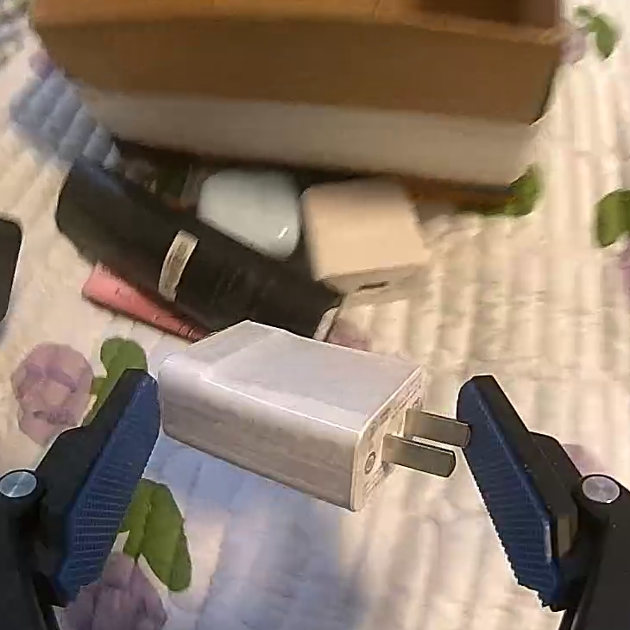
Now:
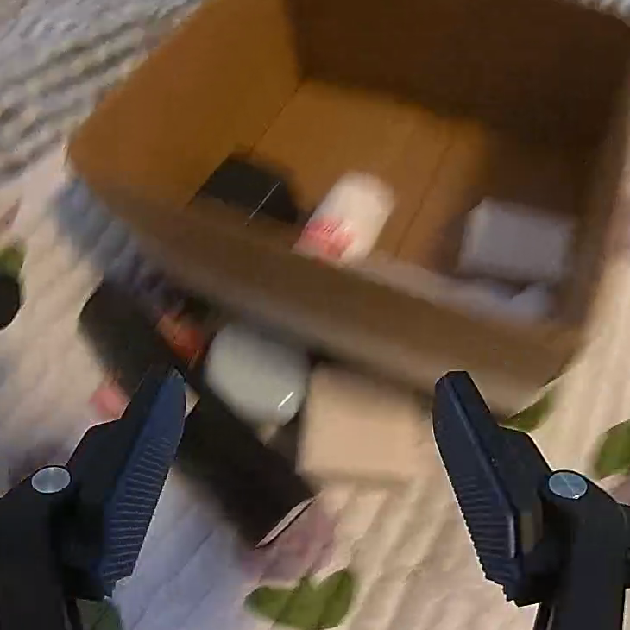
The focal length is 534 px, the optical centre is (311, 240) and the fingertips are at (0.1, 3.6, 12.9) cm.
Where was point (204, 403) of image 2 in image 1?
[206, 241]
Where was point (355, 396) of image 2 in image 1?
[352, 204]
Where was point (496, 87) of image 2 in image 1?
out of view
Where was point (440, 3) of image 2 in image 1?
out of view
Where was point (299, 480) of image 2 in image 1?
[320, 286]
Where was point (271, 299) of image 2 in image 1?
[253, 109]
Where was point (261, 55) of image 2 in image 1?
out of view
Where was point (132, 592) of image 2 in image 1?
[177, 455]
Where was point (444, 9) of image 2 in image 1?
out of view
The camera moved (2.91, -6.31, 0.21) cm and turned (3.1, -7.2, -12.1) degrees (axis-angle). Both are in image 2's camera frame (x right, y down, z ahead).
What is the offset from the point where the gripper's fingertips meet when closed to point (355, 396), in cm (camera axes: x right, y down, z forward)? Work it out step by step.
Same point in image 1: (352, 204)
Lens distortion: small
Without the rotation = (352, 204) rotated by (-3.1, 7.2, 12.1) degrees = (424, 249)
Shift in y = 249 - 396 = -147 px
Pixels from centre = 249 - 240 = 9 px
Depth = (focal length * move down - pixels from centre * move ahead) / shift = (534 * (-6.31) - 9 * 0.21) / (-147) = (-3369.54 - 1.89) / (-147) = -3371.43 / (-147) = 22.9 cm
Right of the camera: about 2.0 cm
Down from the camera: about 6.9 cm
Offset = (right, down, depth) - fingertips = (2.0, 6.9, 22.9) - (0.1, 3.6, 12.9) = (1.9, 3.3, 10.0) cm
Would the fingertips close on that exact spot? no
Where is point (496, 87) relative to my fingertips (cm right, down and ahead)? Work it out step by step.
Same point in image 1: out of view, so can't triangulate
Estimated depth: about 28.9 cm
Right of the camera: about 10.8 cm
Down from the camera: about -8.9 cm
Offset = (right, down, depth) - fingertips = (10.8, -8.9, 28.9) - (0.1, 3.6, 12.9) = (10.7, -12.5, 16.0) cm
Would the fingertips close on that exact spot? no
